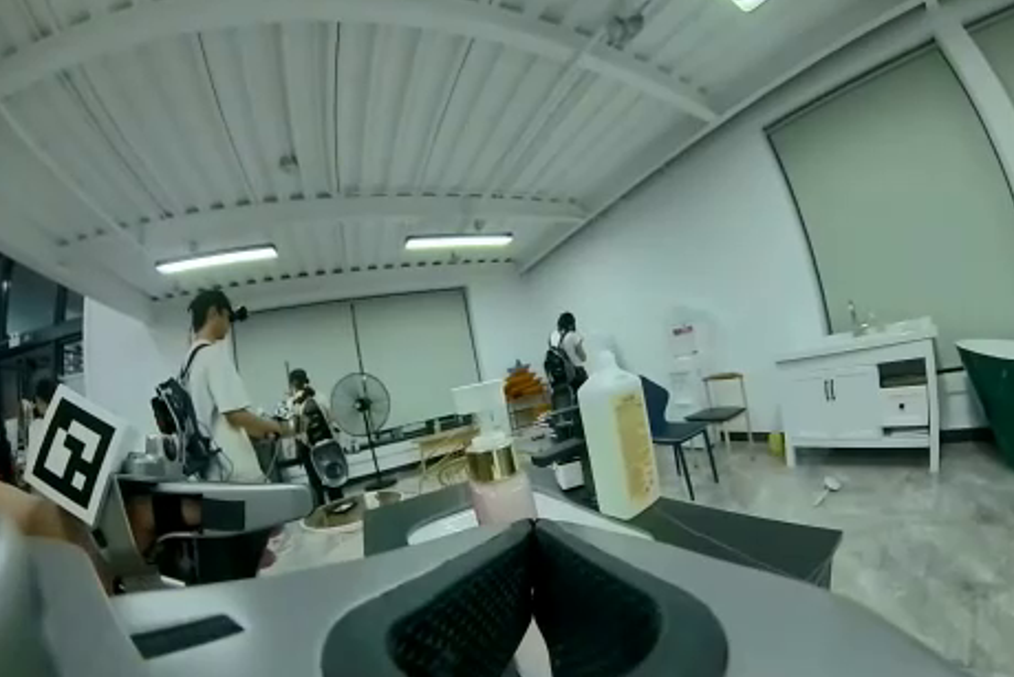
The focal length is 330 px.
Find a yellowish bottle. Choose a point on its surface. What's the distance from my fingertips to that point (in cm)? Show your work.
Where the fingertips would meet: at (516, 519), depth ~ 10.7 cm
Yellowish bottle: at (618, 439), depth ~ 49.1 cm
Ahead = object depth - fingertip depth = 49.1 - 10.7 = 38.4 cm
Right of the fingertips ~ 13.0 cm
Down from the fingertips ~ 6.4 cm
Distance = sqrt(ahead**2 + right**2 + down**2) = sqrt(38.4**2 + 13.0**2 + 6.4**2) = 41.0 cm
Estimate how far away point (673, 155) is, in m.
2.690
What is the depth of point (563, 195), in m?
3.600
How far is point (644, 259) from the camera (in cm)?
347.0
